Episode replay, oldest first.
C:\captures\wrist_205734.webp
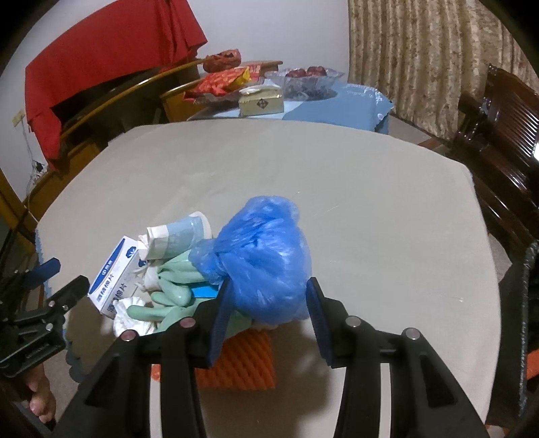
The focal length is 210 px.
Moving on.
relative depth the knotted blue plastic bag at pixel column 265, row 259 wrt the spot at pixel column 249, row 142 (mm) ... -281
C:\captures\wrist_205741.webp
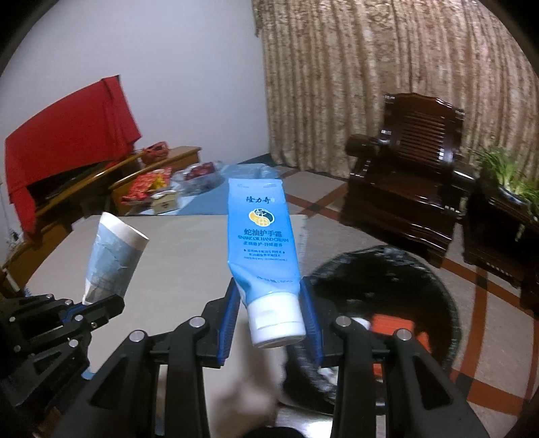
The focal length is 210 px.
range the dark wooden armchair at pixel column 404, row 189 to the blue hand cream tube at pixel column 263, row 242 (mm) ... 1302
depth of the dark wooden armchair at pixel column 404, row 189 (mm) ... 1083
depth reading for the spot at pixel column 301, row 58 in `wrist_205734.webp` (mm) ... 1492
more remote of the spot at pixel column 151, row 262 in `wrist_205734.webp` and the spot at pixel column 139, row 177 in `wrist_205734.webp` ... spot at pixel column 139, row 177 in `wrist_205734.webp`
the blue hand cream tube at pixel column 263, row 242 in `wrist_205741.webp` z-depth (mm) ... 134
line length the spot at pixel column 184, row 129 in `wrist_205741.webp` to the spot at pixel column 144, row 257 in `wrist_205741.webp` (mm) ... 1732
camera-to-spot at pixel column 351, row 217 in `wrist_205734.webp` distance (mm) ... 244
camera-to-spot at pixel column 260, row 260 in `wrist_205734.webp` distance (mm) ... 120
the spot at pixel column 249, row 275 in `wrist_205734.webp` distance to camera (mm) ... 120
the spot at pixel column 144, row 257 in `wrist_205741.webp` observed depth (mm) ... 557
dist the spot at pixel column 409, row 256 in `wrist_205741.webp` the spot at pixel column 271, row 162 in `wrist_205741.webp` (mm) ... 2592
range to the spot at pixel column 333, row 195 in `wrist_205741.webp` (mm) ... 1858
